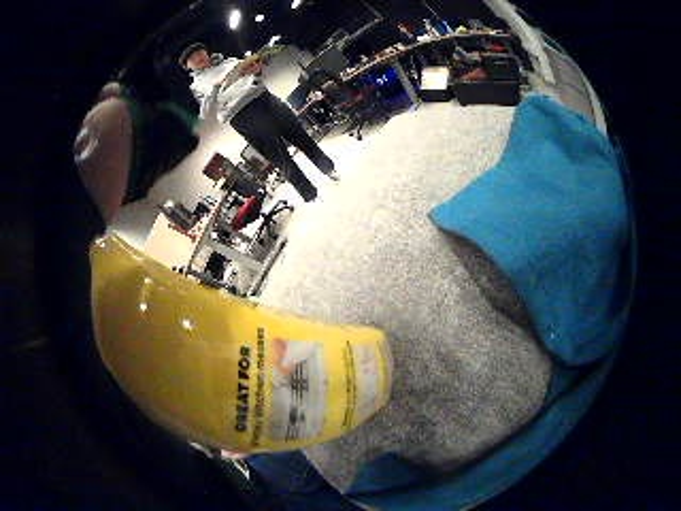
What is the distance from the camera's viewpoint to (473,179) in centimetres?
10.0

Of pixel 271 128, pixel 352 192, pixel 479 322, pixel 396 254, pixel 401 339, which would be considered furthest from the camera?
pixel 271 128

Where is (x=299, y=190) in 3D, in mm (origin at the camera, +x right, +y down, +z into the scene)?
(-368, -441, 1204)

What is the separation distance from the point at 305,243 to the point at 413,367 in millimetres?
173

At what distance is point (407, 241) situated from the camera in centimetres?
11.8

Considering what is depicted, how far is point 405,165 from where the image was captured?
16.3 centimetres

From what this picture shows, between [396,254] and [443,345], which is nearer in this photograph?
[443,345]

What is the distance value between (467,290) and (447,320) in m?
0.020

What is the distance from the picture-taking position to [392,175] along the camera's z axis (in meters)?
0.167

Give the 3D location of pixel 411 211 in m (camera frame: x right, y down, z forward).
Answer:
(0.056, -0.029, 0.129)

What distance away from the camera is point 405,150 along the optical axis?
17.6cm

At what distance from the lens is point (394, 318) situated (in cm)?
9.5

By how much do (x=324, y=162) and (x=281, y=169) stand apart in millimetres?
362

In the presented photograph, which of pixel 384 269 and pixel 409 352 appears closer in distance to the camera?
pixel 409 352

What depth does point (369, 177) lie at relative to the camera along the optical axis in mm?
192

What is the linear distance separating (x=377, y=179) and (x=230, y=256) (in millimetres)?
1363

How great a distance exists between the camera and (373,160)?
207 millimetres

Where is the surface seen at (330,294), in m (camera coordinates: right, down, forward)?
(-0.013, 0.043, 0.138)

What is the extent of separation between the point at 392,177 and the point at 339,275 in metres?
0.119

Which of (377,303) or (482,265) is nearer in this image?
(482,265)

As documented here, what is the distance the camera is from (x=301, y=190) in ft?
3.943

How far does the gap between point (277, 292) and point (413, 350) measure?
0.547 ft

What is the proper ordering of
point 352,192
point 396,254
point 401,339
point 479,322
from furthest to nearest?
point 352,192, point 396,254, point 401,339, point 479,322
